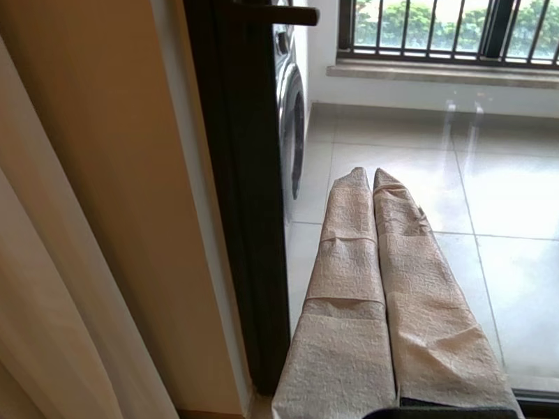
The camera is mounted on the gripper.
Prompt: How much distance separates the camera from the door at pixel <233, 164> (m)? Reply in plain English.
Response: Looks like 0.75 meters.

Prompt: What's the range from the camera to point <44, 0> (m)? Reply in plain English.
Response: That's 0.54 meters.

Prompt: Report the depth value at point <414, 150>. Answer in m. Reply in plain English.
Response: Somewhere near 1.96 meters.

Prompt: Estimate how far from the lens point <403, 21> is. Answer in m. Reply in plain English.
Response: The depth is 2.01 meters.

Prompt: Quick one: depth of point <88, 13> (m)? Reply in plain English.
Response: It's about 0.54 meters away.

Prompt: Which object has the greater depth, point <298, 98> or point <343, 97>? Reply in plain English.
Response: Probably point <343, 97>.

